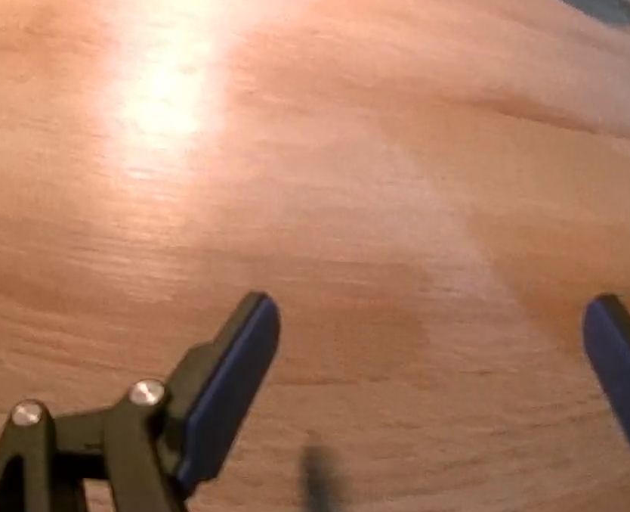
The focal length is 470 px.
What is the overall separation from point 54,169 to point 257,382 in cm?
12.8

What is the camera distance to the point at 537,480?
0.456 feet

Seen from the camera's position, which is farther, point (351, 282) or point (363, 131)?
point (363, 131)

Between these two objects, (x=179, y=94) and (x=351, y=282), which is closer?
(x=351, y=282)

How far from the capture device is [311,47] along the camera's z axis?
0.760 ft

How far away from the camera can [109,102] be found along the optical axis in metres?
0.19

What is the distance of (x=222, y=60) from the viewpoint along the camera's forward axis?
0.21 metres

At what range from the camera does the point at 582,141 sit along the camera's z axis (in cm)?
23.5

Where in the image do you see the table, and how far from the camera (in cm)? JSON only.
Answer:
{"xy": [279, 146], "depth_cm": 19.4}

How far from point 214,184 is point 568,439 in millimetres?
168

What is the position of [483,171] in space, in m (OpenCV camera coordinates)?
(0.080, -0.040, 0.208)

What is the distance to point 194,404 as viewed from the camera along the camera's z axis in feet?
0.27

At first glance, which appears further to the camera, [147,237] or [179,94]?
[179,94]

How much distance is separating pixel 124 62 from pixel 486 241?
192 millimetres

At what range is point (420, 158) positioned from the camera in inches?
8.06

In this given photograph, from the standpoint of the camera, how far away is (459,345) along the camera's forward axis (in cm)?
16.3

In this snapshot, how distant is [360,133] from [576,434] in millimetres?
159

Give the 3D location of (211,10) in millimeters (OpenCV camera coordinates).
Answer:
(-65, -133, 233)
